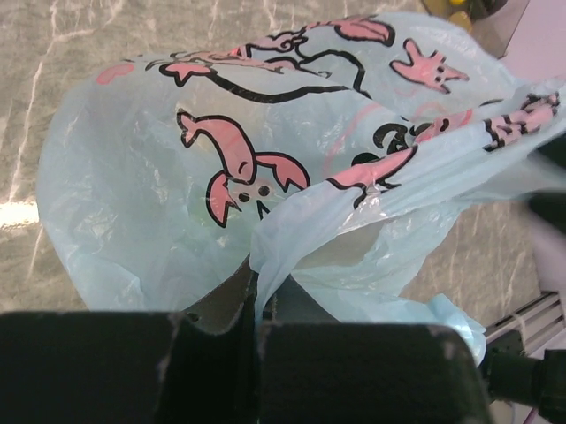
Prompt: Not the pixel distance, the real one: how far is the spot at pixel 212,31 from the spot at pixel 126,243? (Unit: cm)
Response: Roughly 22.4 centimetres.

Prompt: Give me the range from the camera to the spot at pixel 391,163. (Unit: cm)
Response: That's 12.6 centimetres.

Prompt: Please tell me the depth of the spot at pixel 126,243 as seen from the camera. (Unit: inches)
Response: The depth is 8.4 inches.

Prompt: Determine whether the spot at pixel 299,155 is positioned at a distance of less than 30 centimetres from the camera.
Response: yep

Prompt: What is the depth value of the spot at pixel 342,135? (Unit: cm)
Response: I'd estimate 16.7 centimetres.

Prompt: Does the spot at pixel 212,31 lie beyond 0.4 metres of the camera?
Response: nope

